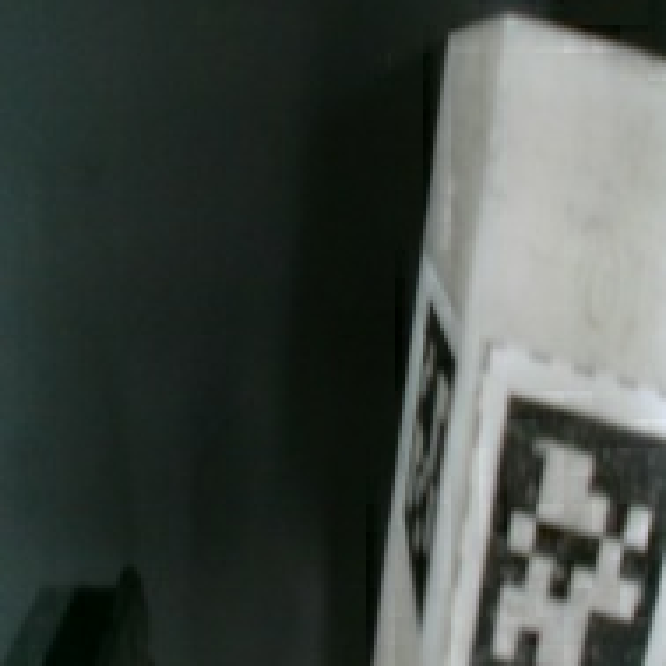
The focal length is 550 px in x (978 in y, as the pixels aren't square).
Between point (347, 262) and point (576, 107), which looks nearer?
point (576, 107)

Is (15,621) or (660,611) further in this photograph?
(15,621)

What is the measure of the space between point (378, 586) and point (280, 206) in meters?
0.04

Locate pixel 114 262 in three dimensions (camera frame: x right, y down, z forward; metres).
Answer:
(-0.034, -0.006, 0.087)

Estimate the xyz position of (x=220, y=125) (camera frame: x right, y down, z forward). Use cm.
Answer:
(-1.7, -1.8, 8.4)

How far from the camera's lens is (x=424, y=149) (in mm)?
85

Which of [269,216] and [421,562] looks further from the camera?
[269,216]

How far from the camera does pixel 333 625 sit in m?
0.10

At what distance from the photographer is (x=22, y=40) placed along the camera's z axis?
0.08 m

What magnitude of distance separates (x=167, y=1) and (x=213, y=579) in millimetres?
53

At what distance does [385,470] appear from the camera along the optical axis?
92mm

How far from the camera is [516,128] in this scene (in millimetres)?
54

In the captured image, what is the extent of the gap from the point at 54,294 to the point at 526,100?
0.07 metres

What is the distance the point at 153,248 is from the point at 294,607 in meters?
0.04

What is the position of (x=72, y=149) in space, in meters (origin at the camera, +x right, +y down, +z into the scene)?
(-0.039, -0.016, 0.085)

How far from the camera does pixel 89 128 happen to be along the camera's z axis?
0.277ft

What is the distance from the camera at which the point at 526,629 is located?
0.204 ft

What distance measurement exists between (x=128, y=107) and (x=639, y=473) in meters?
0.07

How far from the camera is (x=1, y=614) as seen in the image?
9.6 cm

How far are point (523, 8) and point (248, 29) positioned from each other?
0.04 metres

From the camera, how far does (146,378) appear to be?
0.296 feet
